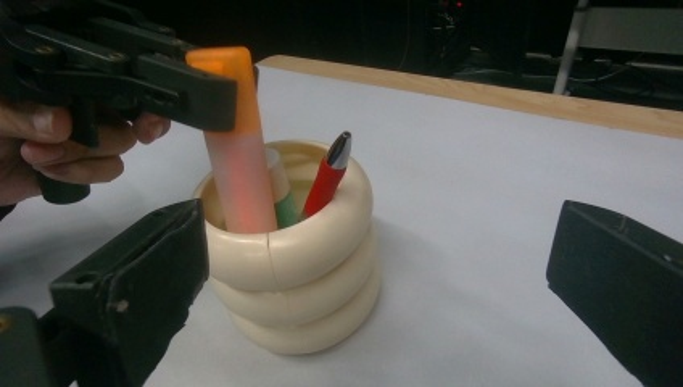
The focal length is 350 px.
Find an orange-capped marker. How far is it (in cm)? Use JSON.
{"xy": [237, 145], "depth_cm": 16.0}
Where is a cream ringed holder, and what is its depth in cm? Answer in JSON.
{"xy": [293, 258], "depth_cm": 15.5}
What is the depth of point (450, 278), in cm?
24.0
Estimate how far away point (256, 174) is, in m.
0.170
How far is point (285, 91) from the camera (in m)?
0.523
